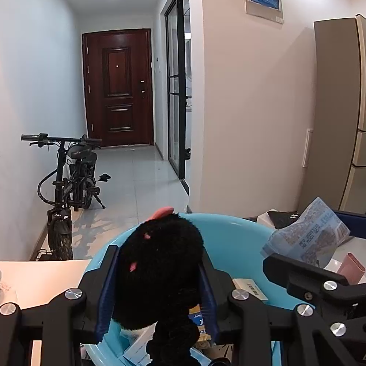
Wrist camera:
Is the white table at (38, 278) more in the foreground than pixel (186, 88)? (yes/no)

yes

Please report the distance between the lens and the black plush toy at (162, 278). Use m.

About 0.09 metres.

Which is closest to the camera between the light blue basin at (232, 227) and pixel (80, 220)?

It looks like the light blue basin at (232, 227) is nearer.

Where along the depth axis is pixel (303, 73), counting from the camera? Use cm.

Roughly 140 centimetres.

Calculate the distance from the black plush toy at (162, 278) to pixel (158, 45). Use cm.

That's roughly 348 centimetres.

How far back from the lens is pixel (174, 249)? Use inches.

About 4 inches from the camera.

